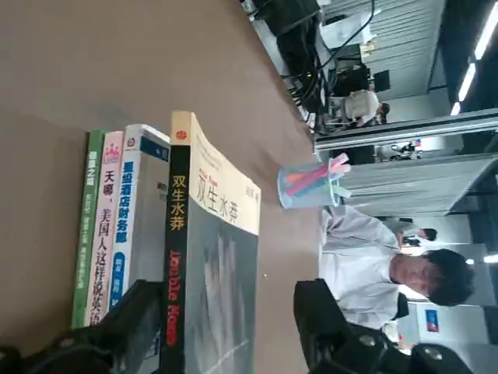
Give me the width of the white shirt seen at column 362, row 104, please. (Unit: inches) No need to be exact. 20 in
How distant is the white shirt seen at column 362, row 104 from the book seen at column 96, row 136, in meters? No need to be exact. 5.12 m
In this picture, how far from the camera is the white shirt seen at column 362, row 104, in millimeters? 4778 mm
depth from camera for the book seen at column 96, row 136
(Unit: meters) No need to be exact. 0.20 m
